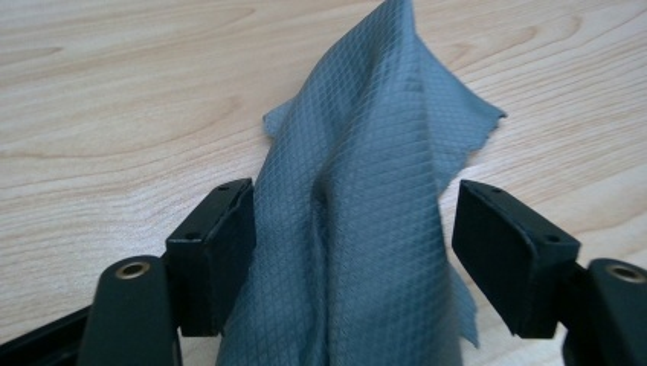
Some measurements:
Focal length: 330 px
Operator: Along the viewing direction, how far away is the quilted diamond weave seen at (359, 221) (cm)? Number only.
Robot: 8.8
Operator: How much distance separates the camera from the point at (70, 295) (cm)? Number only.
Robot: 11.3
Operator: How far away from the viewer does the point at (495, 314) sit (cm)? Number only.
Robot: 11.8
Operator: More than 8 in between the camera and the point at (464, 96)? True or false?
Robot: false
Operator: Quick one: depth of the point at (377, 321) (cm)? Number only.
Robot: 8.2
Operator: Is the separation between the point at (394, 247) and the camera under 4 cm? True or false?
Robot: false
